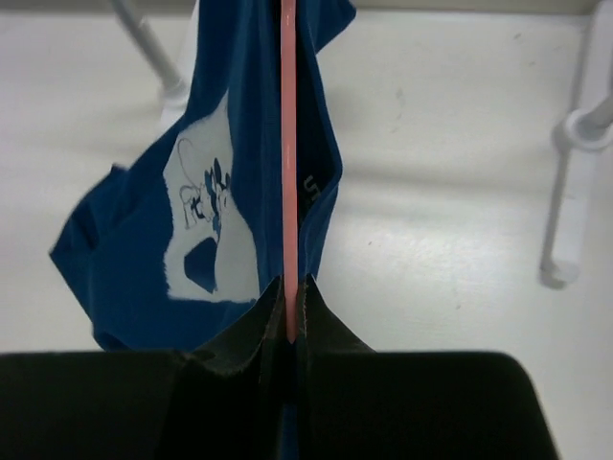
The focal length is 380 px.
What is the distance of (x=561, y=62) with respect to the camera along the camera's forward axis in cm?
48.8

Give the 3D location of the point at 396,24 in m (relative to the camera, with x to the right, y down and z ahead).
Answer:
(0.123, -0.292, 0.526)

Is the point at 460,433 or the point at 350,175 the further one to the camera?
the point at 350,175

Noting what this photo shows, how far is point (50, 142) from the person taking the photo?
0.533m

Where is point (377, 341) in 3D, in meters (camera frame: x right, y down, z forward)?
(0.079, 0.124, 0.431)

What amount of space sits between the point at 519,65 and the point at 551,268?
271mm

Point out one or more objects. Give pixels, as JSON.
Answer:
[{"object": "t-shirt", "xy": [144, 259]}]

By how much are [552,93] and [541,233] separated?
7.37 inches

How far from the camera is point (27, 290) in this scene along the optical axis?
48.5 cm

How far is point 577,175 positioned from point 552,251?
9.8cm

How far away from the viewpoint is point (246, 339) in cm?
8.3

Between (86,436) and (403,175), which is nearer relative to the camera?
(86,436)

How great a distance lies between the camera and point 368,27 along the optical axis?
52.9 centimetres

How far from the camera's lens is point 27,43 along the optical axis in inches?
22.74

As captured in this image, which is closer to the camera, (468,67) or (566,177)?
(566,177)

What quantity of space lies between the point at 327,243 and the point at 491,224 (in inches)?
7.79

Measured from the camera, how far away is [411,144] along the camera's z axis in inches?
18.97

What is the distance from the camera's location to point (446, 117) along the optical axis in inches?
19.13
